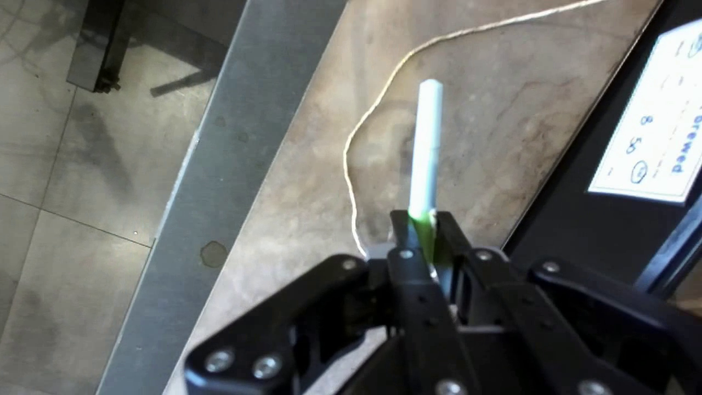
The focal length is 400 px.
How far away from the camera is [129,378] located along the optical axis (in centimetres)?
28.3

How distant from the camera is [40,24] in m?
0.937

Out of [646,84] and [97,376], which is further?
[97,376]

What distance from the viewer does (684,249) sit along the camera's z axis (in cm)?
16.7

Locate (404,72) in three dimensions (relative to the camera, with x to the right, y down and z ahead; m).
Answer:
(0.031, -0.073, 0.233)

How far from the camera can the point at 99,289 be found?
115.5 cm

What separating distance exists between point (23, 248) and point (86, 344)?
1.094 feet

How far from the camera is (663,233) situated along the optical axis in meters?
0.177

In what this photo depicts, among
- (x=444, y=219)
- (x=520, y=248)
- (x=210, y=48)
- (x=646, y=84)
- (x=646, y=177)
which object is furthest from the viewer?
(x=210, y=48)

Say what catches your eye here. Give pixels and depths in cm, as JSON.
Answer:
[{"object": "black rack", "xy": [564, 235], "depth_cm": 22.8}, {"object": "brown mat", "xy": [483, 165], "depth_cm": 25.7}, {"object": "counter", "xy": [262, 109], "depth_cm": 23.5}, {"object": "white label", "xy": [647, 137], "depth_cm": 20.4}, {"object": "floor", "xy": [83, 263], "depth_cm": 112.8}, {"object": "marker", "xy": [427, 142], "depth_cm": 16.0}]

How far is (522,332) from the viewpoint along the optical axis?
0.286ft

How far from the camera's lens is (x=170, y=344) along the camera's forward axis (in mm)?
278

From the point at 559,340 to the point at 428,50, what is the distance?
18.6 cm

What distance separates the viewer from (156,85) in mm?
1011

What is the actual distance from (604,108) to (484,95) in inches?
2.81

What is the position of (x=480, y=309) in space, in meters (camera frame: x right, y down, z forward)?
(0.037, 0.032, 0.115)

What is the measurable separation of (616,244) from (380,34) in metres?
0.163

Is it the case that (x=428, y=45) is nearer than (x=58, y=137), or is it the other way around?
(x=428, y=45)
